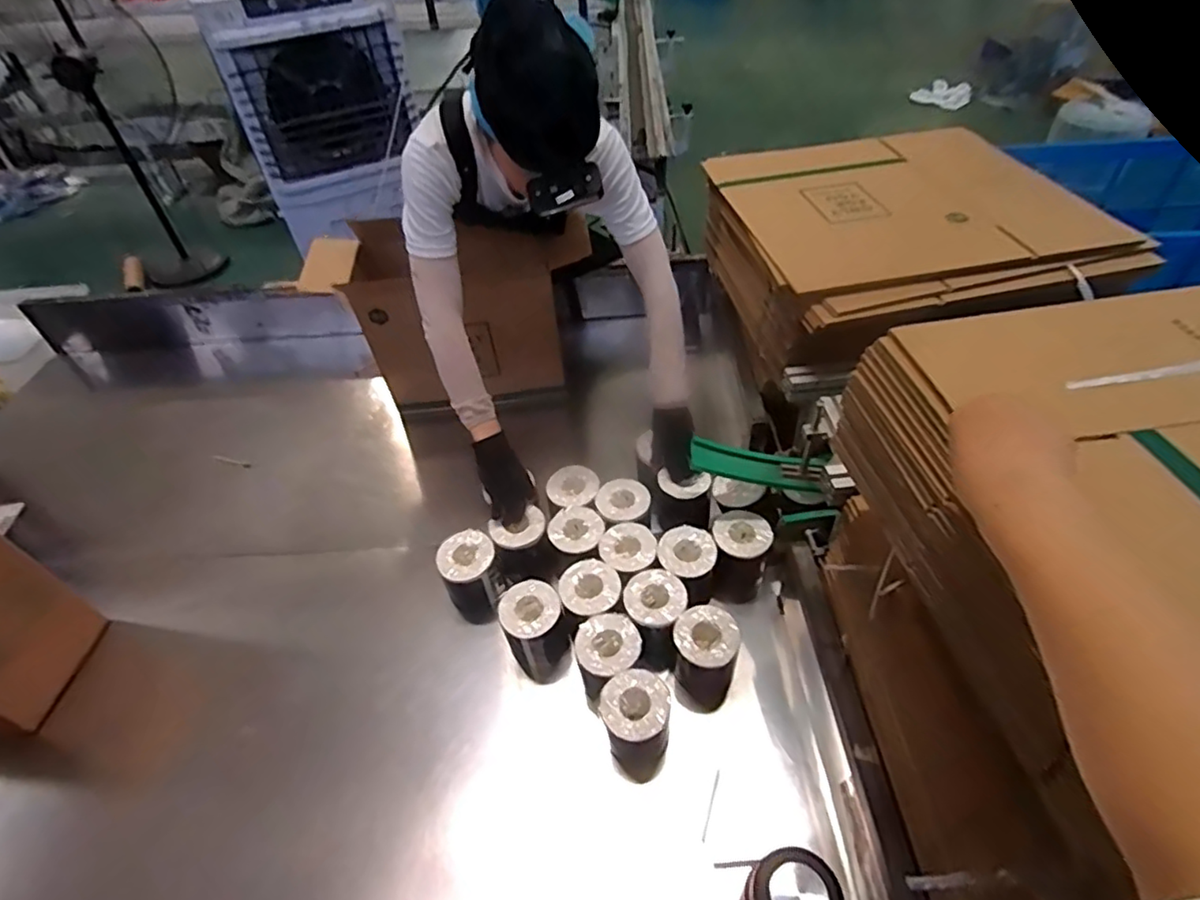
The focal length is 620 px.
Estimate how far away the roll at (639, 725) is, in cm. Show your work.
Opposite edges: (636, 669), (636, 782)
True size ≈ 16.1 cm
Size in pixels = 782 − 669 = 113 px
Distance = focal length × true size / size in pixels = 620 × 16.1 / 113 = 88.3 cm
